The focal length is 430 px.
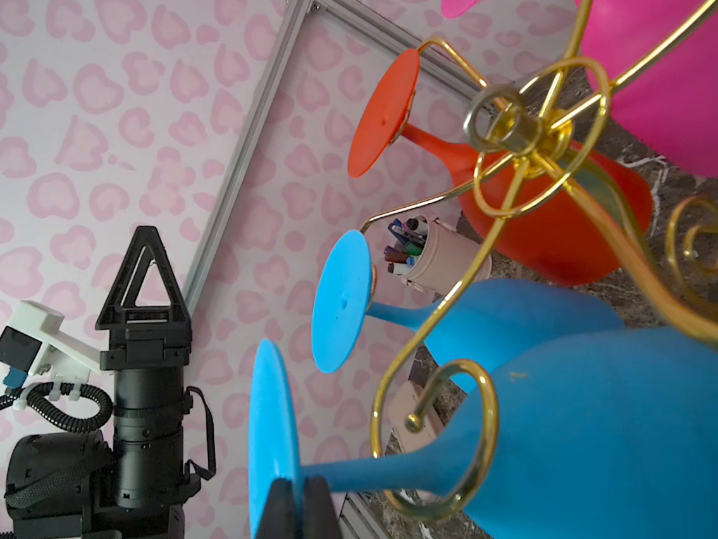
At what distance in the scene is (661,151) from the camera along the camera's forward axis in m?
0.257

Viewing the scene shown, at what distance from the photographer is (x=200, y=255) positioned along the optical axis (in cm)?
65.2

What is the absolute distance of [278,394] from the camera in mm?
108

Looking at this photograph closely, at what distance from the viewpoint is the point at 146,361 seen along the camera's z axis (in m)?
0.299

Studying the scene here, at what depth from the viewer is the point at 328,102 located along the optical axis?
2.476 ft

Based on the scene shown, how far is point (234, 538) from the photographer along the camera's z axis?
0.703 m

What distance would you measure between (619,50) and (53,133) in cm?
69.2

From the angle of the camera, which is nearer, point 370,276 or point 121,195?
point 370,276

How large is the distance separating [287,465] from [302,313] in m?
0.658

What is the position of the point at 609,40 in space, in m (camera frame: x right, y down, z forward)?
(0.116, -0.102, 0.221)

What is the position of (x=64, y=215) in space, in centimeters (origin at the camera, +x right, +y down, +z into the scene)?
(-45.1, -7.8, 58.8)

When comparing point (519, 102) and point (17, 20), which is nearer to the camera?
point (519, 102)

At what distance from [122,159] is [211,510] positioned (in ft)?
1.831

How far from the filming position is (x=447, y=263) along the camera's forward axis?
0.633 meters

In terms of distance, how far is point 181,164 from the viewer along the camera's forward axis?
2.146 feet

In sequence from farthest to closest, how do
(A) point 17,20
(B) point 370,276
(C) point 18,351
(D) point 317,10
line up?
(D) point 317,10, (A) point 17,20, (C) point 18,351, (B) point 370,276

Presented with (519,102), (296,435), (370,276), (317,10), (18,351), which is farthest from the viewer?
(317,10)

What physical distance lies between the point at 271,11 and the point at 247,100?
0.495 feet

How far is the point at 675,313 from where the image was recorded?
85 mm

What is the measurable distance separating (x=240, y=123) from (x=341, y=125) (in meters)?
0.184

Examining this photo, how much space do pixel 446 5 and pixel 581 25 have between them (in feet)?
0.259

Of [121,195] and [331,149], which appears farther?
[331,149]

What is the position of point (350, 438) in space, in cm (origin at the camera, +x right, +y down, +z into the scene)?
(-2.1, 28.6, 78.4)
